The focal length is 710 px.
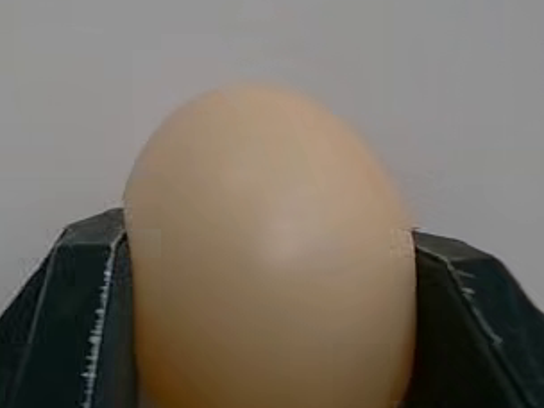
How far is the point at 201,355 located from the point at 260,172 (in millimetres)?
21

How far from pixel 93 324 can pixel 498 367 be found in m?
0.04

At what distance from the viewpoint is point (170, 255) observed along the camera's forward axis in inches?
3.11

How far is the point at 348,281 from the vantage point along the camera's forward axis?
77mm

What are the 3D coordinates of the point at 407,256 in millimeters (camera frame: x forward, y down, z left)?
(83, 6, -15)

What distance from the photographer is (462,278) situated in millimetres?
77

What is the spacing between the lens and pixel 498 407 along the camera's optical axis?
0.216 feet

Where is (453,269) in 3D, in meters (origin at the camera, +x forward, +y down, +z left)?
(0.078, 0.007, -0.019)

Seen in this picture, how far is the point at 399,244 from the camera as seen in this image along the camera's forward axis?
0.08 m

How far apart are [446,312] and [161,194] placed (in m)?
0.03

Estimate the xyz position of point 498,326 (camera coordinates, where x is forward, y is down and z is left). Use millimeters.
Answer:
(71, 12, -22)

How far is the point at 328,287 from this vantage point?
76 mm

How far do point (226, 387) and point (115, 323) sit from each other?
0.01 m

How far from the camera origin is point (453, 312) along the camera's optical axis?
7.5 centimetres

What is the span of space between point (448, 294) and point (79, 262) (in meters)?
0.04

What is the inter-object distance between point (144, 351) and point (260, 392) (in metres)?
0.01

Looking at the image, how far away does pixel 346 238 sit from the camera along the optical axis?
78mm

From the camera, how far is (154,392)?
3.24 inches
